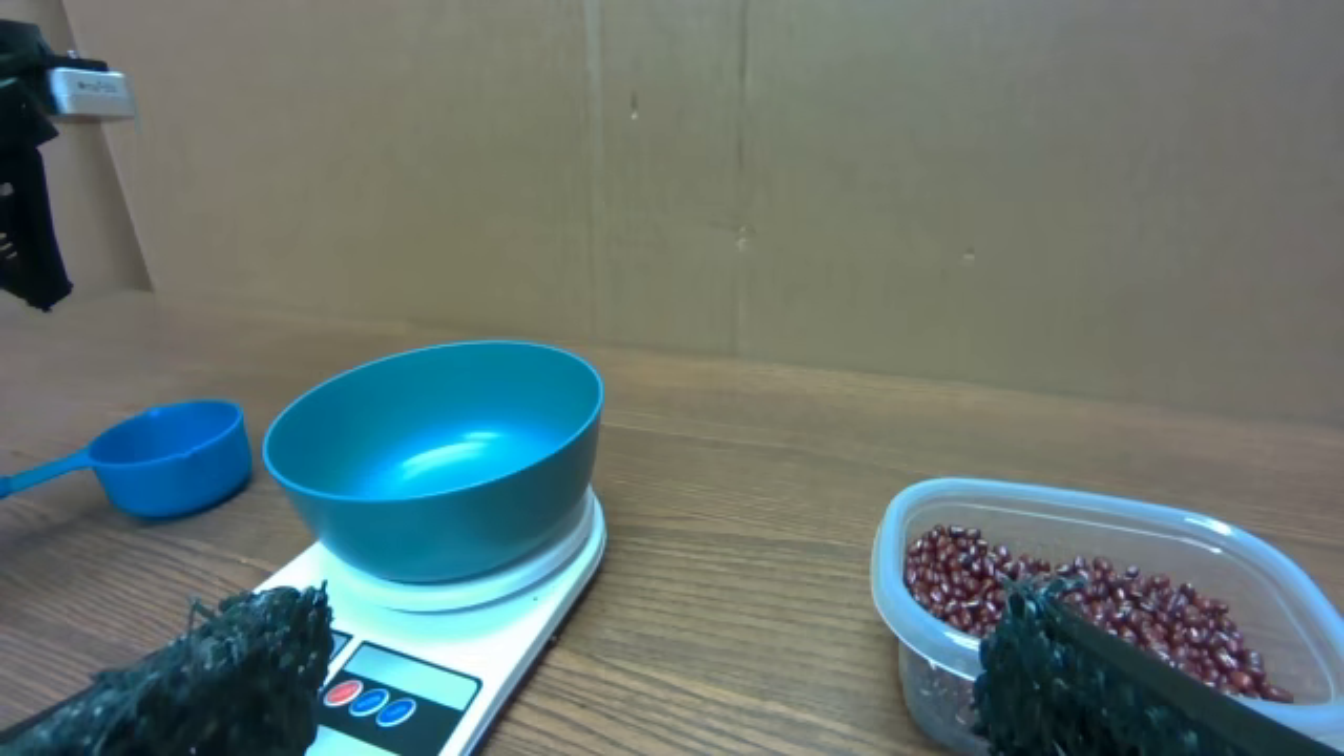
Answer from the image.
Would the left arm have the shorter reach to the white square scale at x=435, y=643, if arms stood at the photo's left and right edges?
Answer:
Yes
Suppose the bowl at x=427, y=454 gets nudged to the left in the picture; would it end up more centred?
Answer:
No
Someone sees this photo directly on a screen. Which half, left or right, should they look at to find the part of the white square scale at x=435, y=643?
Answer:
Left
